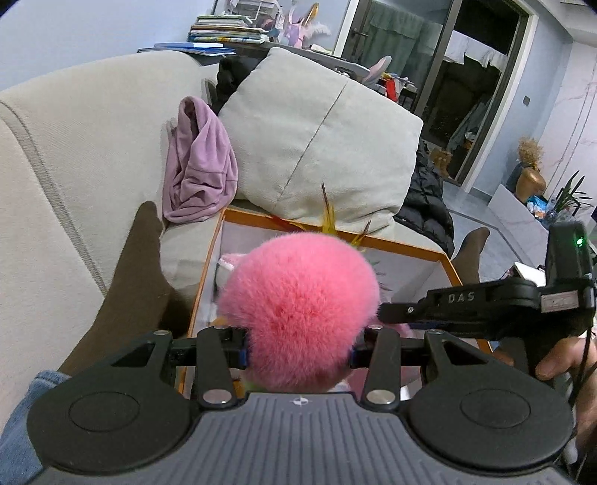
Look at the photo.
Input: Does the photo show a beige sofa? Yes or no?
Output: yes
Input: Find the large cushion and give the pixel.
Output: (317, 138)
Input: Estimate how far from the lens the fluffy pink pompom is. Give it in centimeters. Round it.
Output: 10 centimeters
